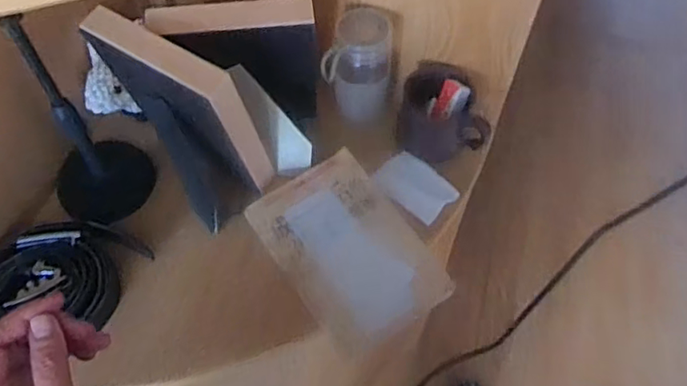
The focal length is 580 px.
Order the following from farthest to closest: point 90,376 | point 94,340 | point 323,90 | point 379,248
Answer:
point 323,90 > point 379,248 > point 90,376 > point 94,340

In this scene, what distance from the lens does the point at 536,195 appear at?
234.2 cm

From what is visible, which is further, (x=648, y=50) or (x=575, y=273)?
(x=648, y=50)

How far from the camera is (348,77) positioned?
66.5cm

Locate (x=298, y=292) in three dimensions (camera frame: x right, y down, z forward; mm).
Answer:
(-49, 108, 631)

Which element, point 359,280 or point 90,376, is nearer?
point 90,376

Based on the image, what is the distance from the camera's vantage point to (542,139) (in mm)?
2362

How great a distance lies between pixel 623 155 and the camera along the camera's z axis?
222.3 centimetres

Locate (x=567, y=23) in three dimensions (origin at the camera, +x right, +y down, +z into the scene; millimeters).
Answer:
(868, -657, 2252)

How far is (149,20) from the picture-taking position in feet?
1.84

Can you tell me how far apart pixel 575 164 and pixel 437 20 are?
184.8 cm

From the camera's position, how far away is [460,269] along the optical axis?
199.2cm

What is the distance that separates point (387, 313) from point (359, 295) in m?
0.04

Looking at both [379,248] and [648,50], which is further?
[648,50]

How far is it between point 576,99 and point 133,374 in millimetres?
2194

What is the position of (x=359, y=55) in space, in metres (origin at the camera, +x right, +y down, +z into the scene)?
(0.018, -0.153, 0.645)

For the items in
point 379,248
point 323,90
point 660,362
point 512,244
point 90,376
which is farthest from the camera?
point 512,244

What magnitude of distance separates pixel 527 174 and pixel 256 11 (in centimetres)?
198.8

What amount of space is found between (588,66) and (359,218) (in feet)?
6.82

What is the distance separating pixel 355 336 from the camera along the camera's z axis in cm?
60.1

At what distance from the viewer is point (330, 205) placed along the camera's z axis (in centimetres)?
66.6

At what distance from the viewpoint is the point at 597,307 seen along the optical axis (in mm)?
1710

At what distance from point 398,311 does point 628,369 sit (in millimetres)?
1361
